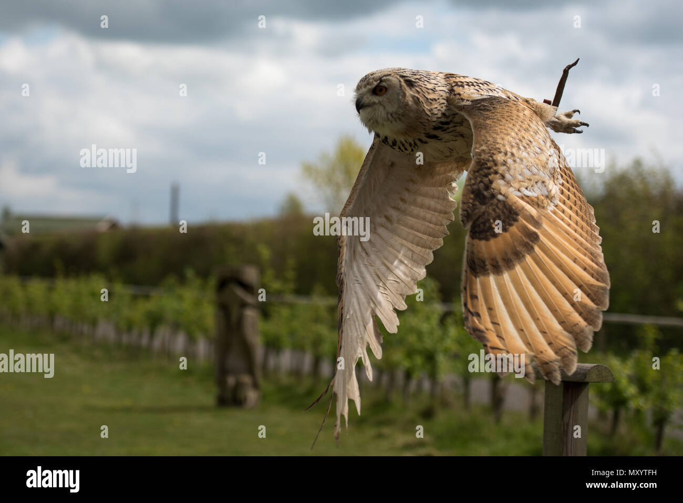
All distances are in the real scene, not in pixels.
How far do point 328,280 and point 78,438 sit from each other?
6.70 meters

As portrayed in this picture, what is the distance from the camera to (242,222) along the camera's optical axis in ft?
58.6

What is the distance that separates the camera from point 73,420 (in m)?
9.16

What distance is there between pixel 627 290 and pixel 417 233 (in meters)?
6.89

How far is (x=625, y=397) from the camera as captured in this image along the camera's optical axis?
21.7ft

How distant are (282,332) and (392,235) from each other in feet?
24.8

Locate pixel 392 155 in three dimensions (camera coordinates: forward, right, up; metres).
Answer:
(3.55, 0.27, 0.51)

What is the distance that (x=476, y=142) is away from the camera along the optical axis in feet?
8.54

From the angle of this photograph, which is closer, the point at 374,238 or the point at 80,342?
the point at 374,238

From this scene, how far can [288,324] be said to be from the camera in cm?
1092

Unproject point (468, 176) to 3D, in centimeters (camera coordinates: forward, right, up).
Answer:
(248, 47, 28)

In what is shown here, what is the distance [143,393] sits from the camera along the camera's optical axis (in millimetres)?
11211

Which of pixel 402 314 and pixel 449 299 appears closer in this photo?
pixel 402 314

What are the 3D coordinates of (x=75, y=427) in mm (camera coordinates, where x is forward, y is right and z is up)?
(8742, -3503, -2317)

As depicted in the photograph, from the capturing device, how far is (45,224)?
52969 millimetres

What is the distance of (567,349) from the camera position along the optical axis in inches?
81.5

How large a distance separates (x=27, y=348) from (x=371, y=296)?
599 inches

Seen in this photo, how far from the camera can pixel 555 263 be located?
90.5 inches

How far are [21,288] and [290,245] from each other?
10.6 m

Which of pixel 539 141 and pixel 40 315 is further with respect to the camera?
pixel 40 315

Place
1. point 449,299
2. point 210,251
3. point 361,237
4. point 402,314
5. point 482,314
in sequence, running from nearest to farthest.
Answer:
point 482,314 → point 361,237 → point 402,314 → point 449,299 → point 210,251

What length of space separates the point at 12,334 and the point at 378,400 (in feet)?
46.4

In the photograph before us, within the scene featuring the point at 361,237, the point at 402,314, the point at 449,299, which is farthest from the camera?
the point at 449,299
